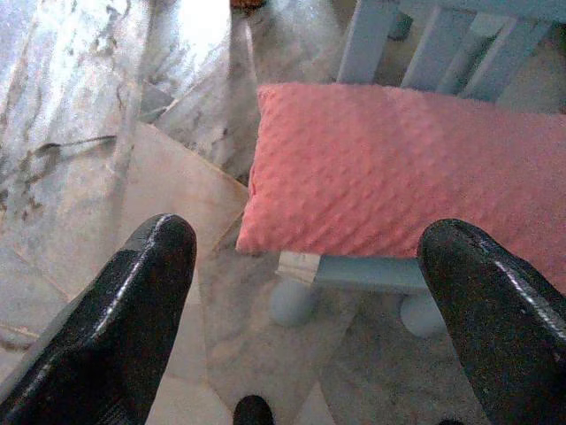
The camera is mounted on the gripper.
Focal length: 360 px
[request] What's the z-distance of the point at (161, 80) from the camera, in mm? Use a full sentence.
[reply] Along the camera's viewing axis, the point at (161, 80) is 917mm out.
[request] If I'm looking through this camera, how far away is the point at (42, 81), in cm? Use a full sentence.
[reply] From where the picture was taken, the point at (42, 81) is about 88.4cm away.
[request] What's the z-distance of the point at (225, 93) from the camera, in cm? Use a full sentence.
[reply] Measured from the camera, the point at (225, 93) is 91.7cm away.
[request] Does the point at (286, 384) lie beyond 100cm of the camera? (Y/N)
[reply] N
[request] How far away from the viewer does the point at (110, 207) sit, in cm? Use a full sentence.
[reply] The range from the camera to the point at (110, 207) is 76.8cm.
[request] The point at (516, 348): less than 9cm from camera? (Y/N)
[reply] Y
